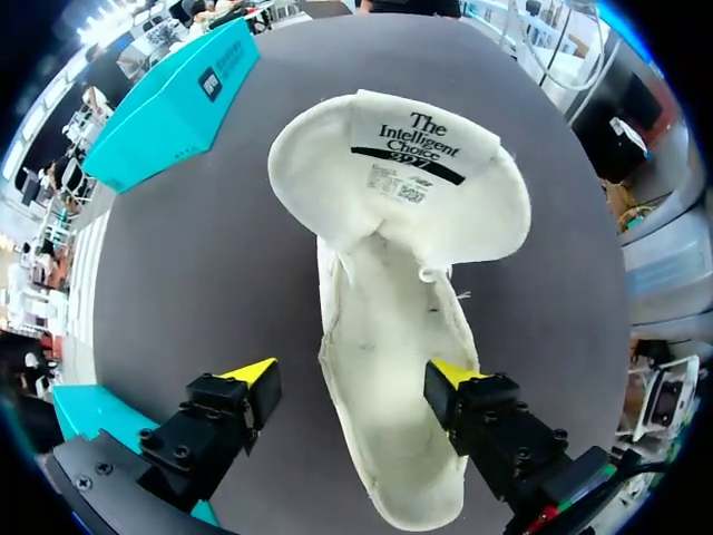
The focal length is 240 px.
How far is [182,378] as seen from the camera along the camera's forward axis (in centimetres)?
20.5

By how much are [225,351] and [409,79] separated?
1.488 ft

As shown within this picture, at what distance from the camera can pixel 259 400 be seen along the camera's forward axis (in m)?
0.08

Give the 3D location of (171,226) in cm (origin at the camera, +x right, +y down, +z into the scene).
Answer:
(-25.9, -6.5, 25.4)

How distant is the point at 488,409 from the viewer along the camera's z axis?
5.8 cm

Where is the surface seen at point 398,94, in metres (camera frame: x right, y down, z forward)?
(0.064, -0.261, 0.267)

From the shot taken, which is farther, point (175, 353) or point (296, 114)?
point (296, 114)

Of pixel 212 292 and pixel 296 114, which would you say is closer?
pixel 212 292

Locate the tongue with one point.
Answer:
(398, 156)

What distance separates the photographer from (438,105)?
0.840 feet

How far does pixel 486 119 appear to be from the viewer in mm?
245

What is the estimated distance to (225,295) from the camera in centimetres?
22.2

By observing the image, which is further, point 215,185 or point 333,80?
point 333,80

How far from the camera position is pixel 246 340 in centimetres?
20.9

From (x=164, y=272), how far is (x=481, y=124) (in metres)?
0.48

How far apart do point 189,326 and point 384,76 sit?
1.486 ft

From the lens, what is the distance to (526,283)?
0.20 metres

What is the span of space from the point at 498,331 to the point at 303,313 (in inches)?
7.28
